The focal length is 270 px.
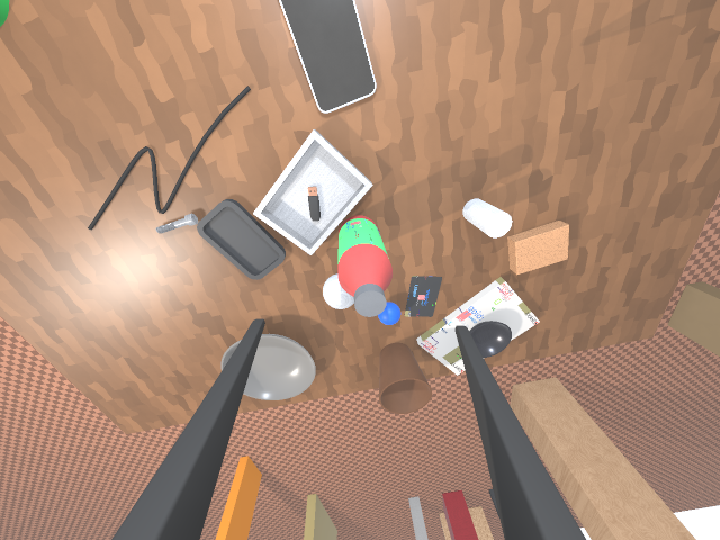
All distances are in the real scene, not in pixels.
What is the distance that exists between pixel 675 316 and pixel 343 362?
86.51 inches

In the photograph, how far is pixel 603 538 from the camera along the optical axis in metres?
1.222

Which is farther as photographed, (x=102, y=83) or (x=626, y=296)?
(x=626, y=296)

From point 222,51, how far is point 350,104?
151 mm

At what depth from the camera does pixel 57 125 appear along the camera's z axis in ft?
1.049

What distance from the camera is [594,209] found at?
417 millimetres

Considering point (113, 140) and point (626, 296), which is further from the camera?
point (626, 296)

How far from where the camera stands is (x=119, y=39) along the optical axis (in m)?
0.287

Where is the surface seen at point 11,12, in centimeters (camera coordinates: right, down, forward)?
(-35.6, -26.3, 27.2)

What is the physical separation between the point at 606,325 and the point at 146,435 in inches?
101.16

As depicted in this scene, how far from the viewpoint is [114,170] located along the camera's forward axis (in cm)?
34.6

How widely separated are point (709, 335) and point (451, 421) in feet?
5.044

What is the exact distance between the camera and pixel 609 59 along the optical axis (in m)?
0.325

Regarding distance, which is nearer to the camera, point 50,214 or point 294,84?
point 294,84

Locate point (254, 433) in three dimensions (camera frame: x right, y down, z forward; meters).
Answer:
(-0.751, 1.168, 1.901)

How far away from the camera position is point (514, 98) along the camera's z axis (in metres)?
0.338

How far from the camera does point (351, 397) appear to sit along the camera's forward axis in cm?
178.5
